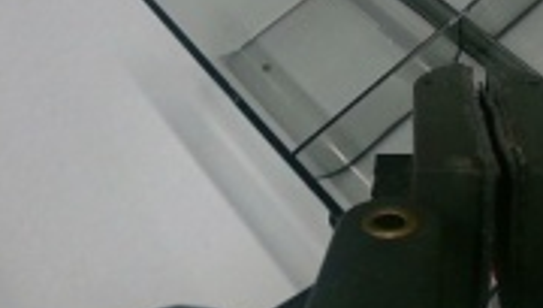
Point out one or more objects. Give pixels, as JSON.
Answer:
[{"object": "clear compartment box", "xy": [279, 40]}]

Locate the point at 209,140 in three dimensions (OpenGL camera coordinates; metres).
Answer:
(-0.018, 0.005, -0.208)

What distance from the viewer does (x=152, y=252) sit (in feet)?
0.65

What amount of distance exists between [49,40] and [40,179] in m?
0.06

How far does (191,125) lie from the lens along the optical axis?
8.37 inches

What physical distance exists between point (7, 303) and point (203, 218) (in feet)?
0.19

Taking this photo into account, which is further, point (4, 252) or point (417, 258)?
point (4, 252)

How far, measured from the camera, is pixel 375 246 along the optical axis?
68 millimetres

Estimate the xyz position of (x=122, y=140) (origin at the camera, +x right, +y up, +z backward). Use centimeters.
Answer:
(-4.4, 0.5, -21.9)

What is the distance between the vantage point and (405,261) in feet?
0.22

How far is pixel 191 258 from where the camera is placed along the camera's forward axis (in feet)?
0.63

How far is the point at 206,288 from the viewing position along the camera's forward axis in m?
0.19

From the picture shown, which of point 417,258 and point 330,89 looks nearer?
point 417,258

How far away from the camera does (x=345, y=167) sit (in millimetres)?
182

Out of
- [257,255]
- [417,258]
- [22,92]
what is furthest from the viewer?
[22,92]

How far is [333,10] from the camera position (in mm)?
212

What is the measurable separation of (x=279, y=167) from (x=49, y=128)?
8.1cm

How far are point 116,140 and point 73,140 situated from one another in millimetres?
15
